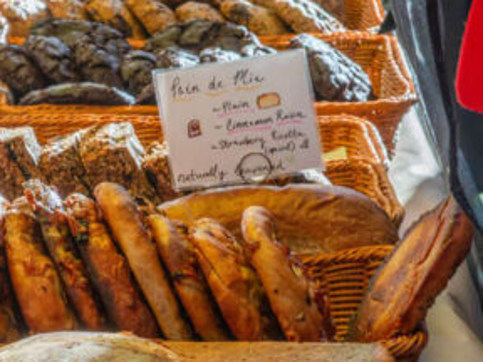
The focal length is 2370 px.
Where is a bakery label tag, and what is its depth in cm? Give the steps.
Location: (240, 119)
Endpoints: (165, 131), (316, 108)
Apparent span = √((316 - 165)² + (131 - 108)²) = 153 px
Actual span ≈ 13.2 cm
Distance = focal length · actual span / apparent span = 2370 · 13.2 / 153 = 204.5 cm
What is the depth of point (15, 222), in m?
1.851
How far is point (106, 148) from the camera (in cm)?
209.2
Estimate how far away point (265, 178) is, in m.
2.061
